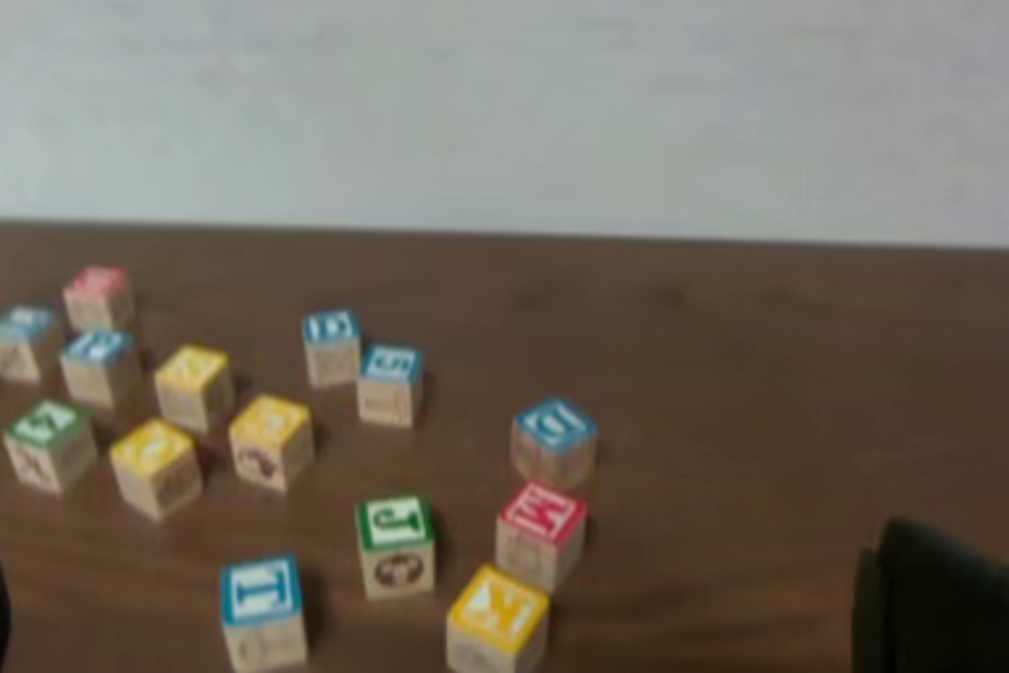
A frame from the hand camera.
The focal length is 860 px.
breadth of the cube at <392, 521> (centimetres) = 3.0
breadth of the yellow block at <497, 611> (centimetres) = 3.1
